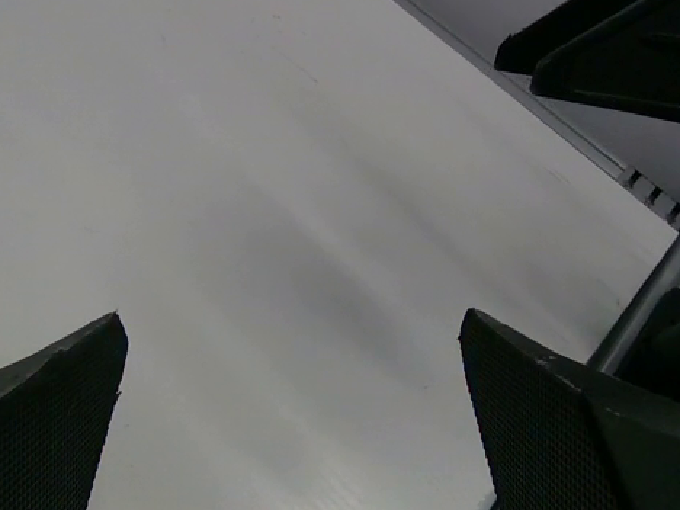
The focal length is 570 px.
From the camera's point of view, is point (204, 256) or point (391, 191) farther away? point (391, 191)
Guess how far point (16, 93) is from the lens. 46.1 cm
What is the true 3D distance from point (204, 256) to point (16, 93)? 22.1 cm
